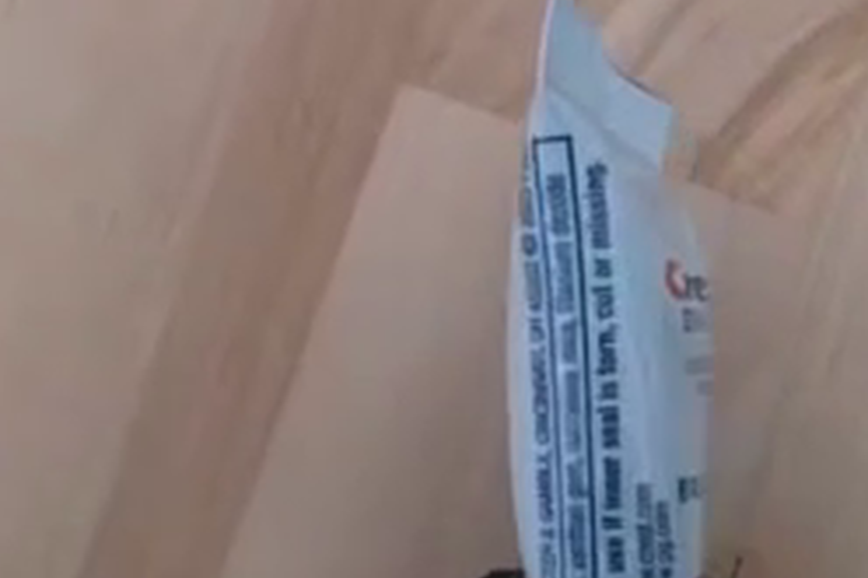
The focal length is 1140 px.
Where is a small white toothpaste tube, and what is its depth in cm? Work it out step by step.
Pixel: (610, 281)
Edges: (520, 522), (702, 521)
Apparent size = √((702 - 520)² + (522 - 521)²) = 182 px
True size ≈ 1.5 cm
Distance = focal length · true size / apparent size = 1140 · 1.5 / 182 = 9.4 cm
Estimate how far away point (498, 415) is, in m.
0.115
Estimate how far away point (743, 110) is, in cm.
11.6
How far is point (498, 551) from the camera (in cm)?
11.4
